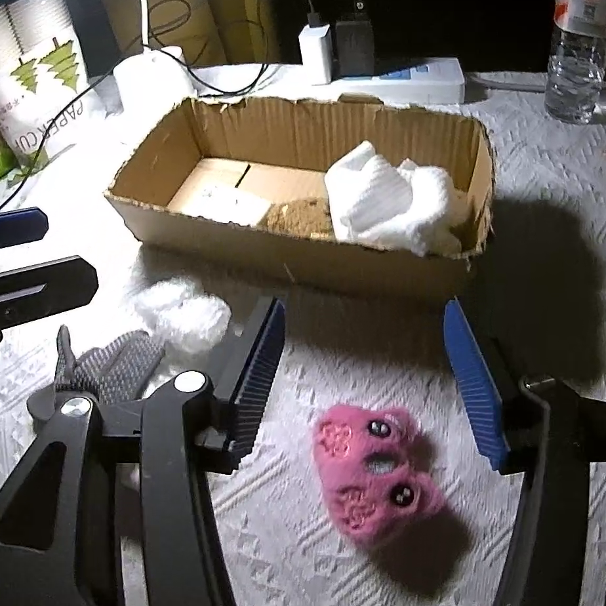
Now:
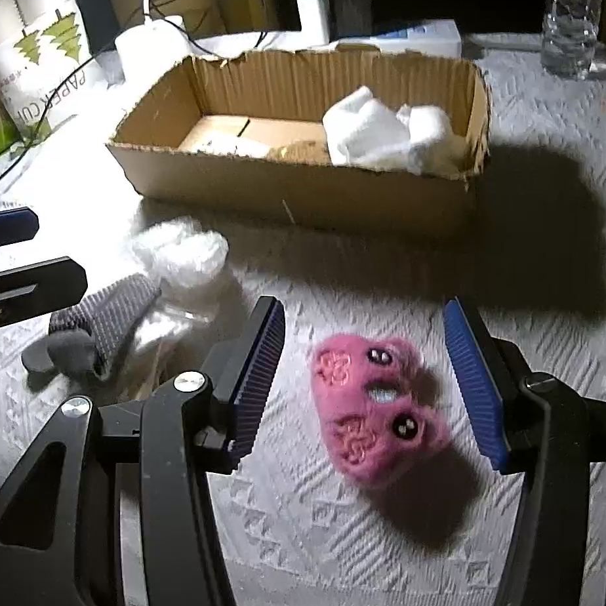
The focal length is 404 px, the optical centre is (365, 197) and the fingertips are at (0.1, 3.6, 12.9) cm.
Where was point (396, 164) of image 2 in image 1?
[399, 244]
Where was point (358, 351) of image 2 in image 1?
[359, 425]
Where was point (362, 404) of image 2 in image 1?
[362, 476]
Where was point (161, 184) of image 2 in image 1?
[161, 235]
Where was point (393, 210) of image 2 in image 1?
[395, 280]
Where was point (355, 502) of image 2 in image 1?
[354, 555]
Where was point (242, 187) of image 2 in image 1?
[243, 247]
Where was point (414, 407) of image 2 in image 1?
[410, 476]
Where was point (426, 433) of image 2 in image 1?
[421, 499]
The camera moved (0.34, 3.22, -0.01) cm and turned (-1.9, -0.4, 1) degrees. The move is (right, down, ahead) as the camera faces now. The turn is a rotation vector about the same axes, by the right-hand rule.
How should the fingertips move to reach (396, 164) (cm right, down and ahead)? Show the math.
Match in image 1: (399, 244)
Lens distortion: small
Corrected for the turn = (399, 244) rotated by (1.9, 0.4, -1) degrees = (402, 230)
Shift in y = 230 − 164 = 66 px
Pixels from centre = 230 − 197 = 33 px
Depth = (focal length × move down − pixels from centre × move ahead) ÷ shift = (404 × 3.22 − 33 × (-0.01)) ÷ 66 = (1300.88 − (-0.33)) ÷ 66 = 1301.21 ÷ 66 = 19.7 cm
Right of the camera = (x − centre x) × depth ÷ focal length = (396 − 365) × 19.7 ÷ 404 = 1.5 cm
Down from the camera = (y − centre y) × depth ÷ focal length = (164 − 197) × 19.7 ÷ 404 = -1.6 cm
From the fingertips = (right, down, depth) − fingertips = (1.5, -1.6, 19.7) − (0.1, 3.6, 12.9) = (1.4, -5.2, 6.8) cm
Between the fingers? no
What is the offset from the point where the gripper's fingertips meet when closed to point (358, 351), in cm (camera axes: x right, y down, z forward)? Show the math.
Match in image 1: (359, 425)
Lens distortion: too large to triangulate
Estimated depth ≈ 17.5 cm
Right of the camera ≈ -0.3 cm
Down from the camera ≈ 7.1 cm
From the fingertips = (right, down, depth) − fingertips = (-0.3, 7.1, 17.5) − (0.1, 3.6, 12.9) = (-0.4, 3.5, 4.6) cm
Between the fingers? no
